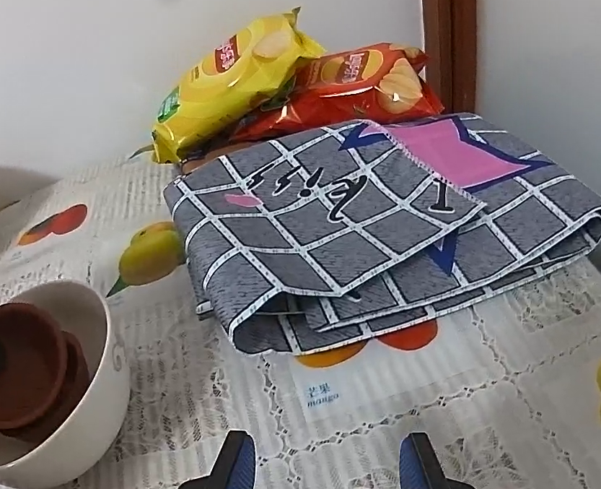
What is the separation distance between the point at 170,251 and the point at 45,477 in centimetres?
19.8

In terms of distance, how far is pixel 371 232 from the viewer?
26.7 centimetres

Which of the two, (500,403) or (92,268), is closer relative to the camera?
(500,403)

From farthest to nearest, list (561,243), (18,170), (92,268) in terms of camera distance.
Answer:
(18,170)
(92,268)
(561,243)

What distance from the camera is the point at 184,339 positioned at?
0.855 feet

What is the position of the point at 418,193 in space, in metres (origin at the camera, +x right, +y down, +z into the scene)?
(0.077, -0.035, 0.287)

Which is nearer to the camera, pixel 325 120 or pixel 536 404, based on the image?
pixel 536 404

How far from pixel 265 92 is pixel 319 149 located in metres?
0.099

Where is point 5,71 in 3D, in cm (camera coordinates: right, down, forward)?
(-34.7, -22.4, 41.7)

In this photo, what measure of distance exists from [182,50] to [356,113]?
24.1 cm

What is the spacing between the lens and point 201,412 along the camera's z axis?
8.66 inches

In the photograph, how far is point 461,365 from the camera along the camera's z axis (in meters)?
0.215

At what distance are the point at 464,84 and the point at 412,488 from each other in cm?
56.1

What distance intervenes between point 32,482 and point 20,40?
475 mm

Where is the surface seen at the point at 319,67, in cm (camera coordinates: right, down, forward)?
(1.7, -17.9, 42.2)

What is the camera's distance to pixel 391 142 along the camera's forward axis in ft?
1.032

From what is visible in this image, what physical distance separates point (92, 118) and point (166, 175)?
15.3 centimetres

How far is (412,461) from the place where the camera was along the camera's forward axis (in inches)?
3.80

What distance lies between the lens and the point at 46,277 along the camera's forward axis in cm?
33.5

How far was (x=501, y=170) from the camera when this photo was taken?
0.290 m

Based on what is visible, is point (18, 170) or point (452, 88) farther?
point (452, 88)

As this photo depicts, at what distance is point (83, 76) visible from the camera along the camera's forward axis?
0.457 m

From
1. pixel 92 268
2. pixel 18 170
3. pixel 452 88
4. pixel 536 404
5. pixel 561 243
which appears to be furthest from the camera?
pixel 452 88
